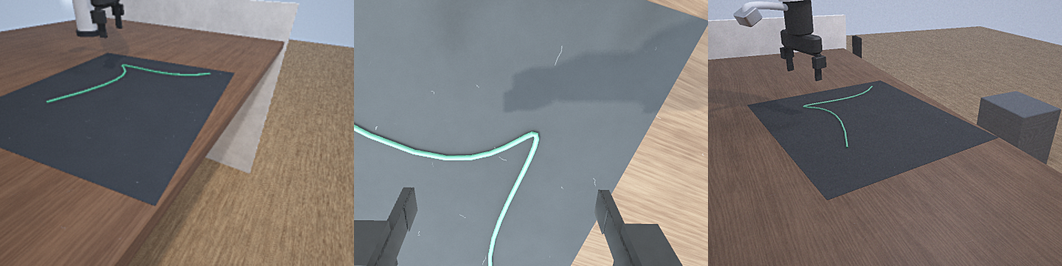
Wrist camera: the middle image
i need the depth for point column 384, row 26 Point column 384, row 26 sits about 20.0 centimetres away.
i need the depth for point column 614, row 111 Point column 614, row 111 sits about 24.4 centimetres away.
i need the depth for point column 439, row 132 Point column 439, row 132 sits about 24.1 centimetres away.
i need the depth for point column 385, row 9 Point column 385, row 9 sits about 19.5 centimetres away.
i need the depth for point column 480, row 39 Point column 480, row 39 sits about 20.9 centimetres away.
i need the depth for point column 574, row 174 Point column 574, row 174 sits about 27.0 centimetres away.
